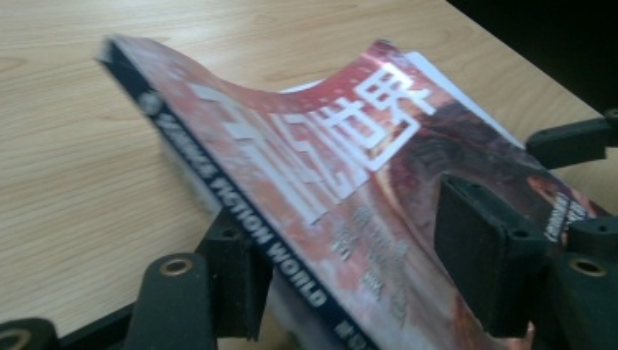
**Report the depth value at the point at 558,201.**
18.1 centimetres

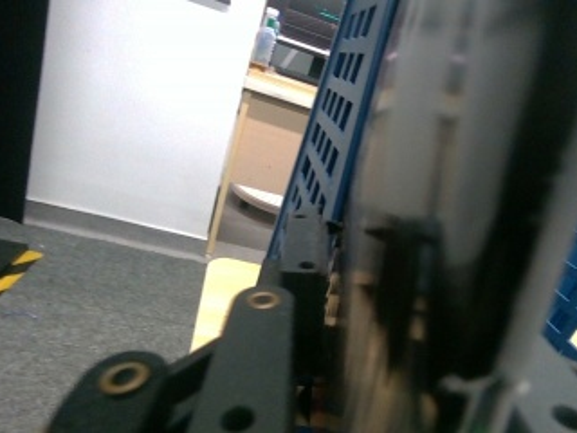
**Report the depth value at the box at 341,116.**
16.7 centimetres

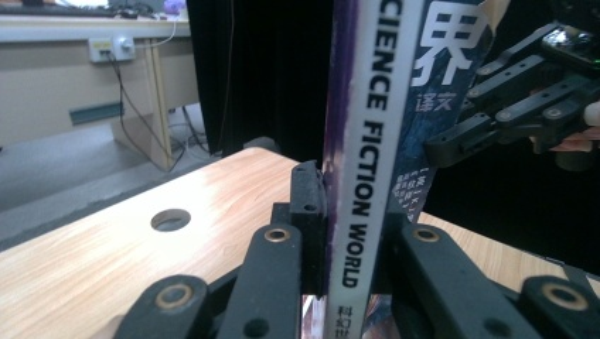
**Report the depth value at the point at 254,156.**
58.1 centimetres

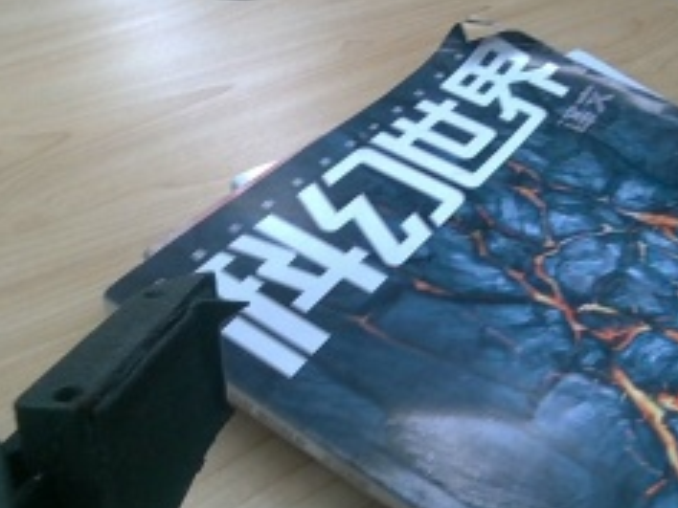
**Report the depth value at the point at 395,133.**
21.0 centimetres

